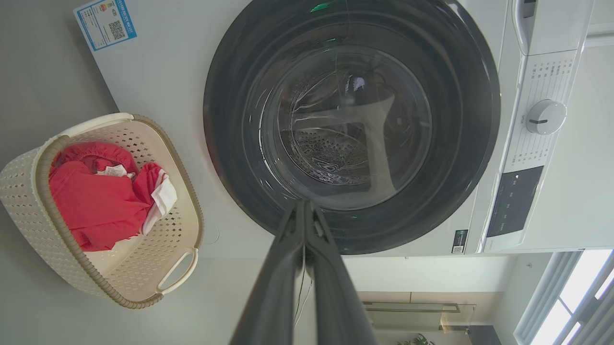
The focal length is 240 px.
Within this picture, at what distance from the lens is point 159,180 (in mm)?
367

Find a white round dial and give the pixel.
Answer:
[544,117]
